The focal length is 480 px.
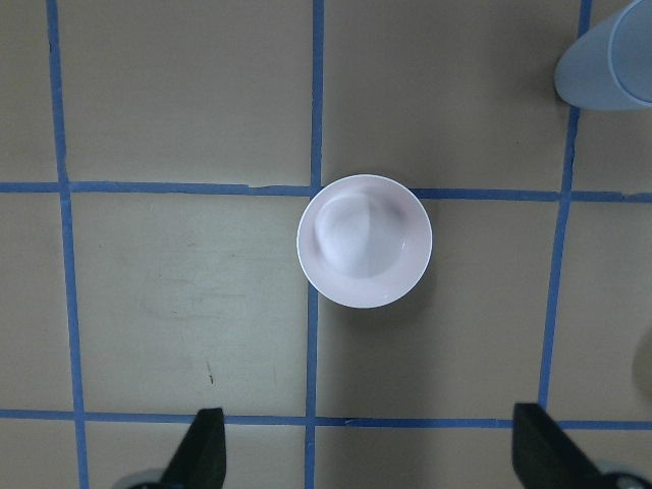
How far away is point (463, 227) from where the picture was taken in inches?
17.90

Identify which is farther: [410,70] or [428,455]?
[428,455]

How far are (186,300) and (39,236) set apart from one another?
152mm

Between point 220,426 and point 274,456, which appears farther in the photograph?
point 274,456

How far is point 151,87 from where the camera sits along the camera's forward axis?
16.87 inches

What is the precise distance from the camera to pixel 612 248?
0.46 metres

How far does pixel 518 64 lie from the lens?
1.396 ft

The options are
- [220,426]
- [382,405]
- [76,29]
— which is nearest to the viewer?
[220,426]

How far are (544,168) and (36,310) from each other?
0.51 meters

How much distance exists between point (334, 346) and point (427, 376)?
0.10 metres

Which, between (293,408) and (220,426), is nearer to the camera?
(220,426)

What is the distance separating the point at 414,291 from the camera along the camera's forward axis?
467mm

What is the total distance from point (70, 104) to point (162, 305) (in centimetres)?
20.3

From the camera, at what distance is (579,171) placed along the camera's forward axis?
445mm

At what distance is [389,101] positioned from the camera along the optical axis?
432 mm

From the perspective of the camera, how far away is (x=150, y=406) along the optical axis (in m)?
0.49

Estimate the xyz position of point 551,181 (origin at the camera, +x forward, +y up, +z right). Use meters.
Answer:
(0.447, 0.058, 0.204)

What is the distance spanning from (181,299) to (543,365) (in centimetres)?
36.8

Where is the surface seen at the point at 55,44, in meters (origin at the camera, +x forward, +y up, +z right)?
(0.420, 0.177, -0.247)

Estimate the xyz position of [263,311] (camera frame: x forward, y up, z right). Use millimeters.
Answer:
(471, -67, -70)

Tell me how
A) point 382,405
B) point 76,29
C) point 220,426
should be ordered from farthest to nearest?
point 382,405
point 76,29
point 220,426

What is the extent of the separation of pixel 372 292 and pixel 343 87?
0.619ft

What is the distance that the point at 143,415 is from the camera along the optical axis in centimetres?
49.2
